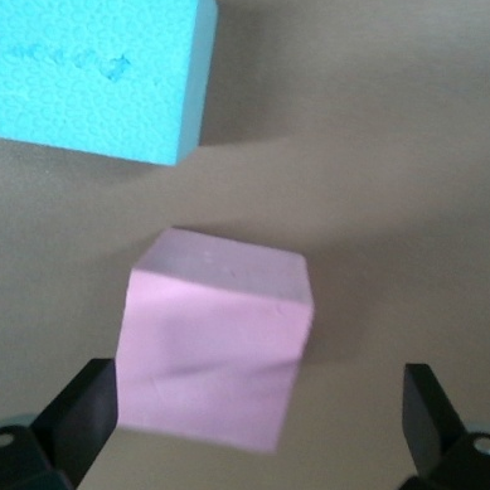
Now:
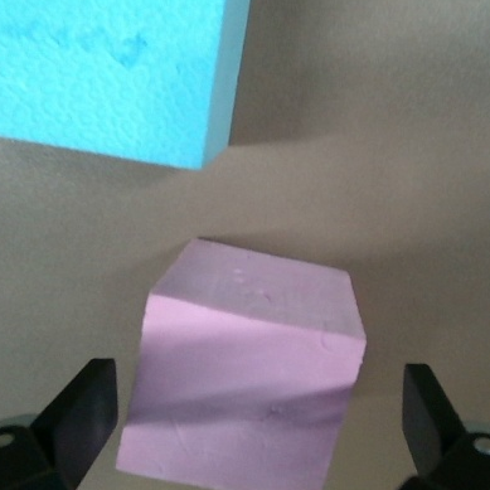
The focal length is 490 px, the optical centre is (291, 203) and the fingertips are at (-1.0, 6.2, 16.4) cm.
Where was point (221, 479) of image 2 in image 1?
[193, 425]
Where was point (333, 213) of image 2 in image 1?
[289, 204]
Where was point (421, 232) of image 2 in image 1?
[365, 219]
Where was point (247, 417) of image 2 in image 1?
[215, 373]
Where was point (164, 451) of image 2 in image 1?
[145, 403]
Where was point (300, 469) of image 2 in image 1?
[260, 416]
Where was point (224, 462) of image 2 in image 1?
[196, 411]
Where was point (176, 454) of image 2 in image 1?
[155, 405]
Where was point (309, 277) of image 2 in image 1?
[268, 259]
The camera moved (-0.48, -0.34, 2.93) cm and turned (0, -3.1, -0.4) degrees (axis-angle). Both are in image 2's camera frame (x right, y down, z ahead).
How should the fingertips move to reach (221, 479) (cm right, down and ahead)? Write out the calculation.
Same point in image 1: (193, 425)
Lens distortion: small
Corrected for the turn = (193, 425) rotated by (0, 3.1, 0.4) degrees = (219, 422)
Parallax in y = 422 - 479 = -57 px
Pixels from centre = 422 - 203 = 219 px
Depth = (focal length * move down - pixels from centre * move ahead) / parallax = (490 * (-0.34) - 219 * 2.93) / (-57) = (-166.6 - 641.67) / (-57) = -808.27 / (-57) = 14.2 cm
Right of the camera = (x - centre x) * depth / focal length = (221 - 291) * 14.2 / 490 = -2.0 cm
Down from the camera = (y - centre y) * depth / focal length = (479 - 203) * 14.2 / 490 = 8.0 cm
From the fingertips = (right, down, depth) - fingertips = (-2.0, 8.0, 14.2) - (-1.0, 6.2, 16.4) = (-1.0, 1.8, -2.2) cm
Between the fingers? maybe
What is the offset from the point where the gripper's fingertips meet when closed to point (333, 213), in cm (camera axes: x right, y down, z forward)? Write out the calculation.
Same point in image 1: (289, 204)
Lens distortion: small
Corrected for the turn = (289, 204) rotated by (0, 3.1, 0.4) degrees = (316, 204)
Parallax in x = 316 - 333 = -17 px
Pixels from centre = 316 - 291 = 25 px
Depth = (focal length * move right - pixels from centre * move ahead) / parallax = (490 * (-0.48) - 25 * 2.93) / (-17) = (-235.2 - 73.25) / (-17) = -308.45 / (-17) = 18.1 cm
Right of the camera = (x - centre x) * depth / focal length = (333 - 291) * 18.1 / 490 = 1.6 cm
Down from the camera = (y - centre y) * depth / focal length = (213 - 203) * 18.1 / 490 = 0.4 cm
From the fingertips = (right, down, depth) - fingertips = (1.6, 0.4, 18.1) - (-1.0, 6.2, 16.4) = (2.6, -5.8, 1.7) cm
Between the fingers? no
